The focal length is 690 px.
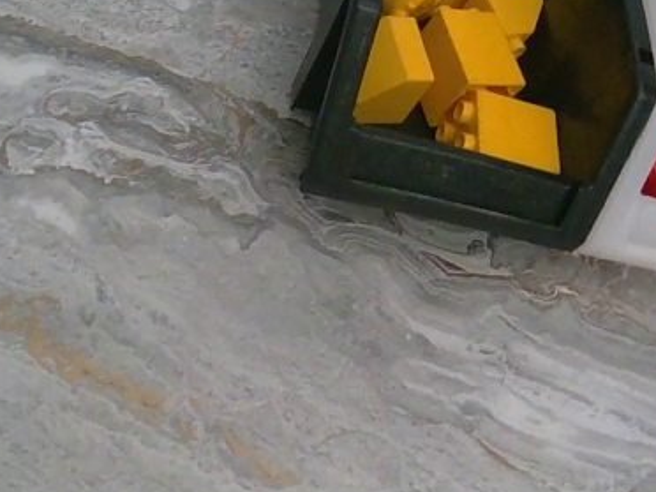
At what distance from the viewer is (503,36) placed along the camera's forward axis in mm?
311

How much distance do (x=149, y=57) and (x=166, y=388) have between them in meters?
0.137

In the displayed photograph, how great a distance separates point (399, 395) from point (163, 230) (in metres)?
0.108

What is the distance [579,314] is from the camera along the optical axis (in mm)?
308

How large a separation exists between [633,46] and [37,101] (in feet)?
0.737

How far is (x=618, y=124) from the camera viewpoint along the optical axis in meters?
0.267

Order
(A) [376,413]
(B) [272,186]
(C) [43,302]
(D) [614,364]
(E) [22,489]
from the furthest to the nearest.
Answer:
(D) [614,364]
(B) [272,186]
(A) [376,413]
(C) [43,302]
(E) [22,489]

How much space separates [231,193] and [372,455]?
0.114m

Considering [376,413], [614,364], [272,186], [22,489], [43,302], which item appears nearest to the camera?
[22,489]

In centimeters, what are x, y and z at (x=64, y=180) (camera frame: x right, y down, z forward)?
(-9.5, -2.3, 25.2)

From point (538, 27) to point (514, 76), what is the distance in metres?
0.049

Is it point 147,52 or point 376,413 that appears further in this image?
point 147,52

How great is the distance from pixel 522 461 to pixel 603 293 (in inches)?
3.74

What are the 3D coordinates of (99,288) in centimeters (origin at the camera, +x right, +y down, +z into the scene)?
(-8.0, 1.5, 23.9)

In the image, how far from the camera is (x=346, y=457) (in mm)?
244

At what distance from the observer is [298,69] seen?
0.966 ft

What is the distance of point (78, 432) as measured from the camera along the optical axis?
0.711ft

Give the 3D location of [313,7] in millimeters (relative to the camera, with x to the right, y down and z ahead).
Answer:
(-7, -108, 329)

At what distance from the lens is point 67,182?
0.828 feet

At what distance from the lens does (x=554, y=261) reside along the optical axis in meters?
0.316

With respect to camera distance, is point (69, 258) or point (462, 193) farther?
point (462, 193)

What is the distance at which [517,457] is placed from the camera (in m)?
0.267

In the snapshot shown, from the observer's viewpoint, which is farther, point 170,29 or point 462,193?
point 170,29
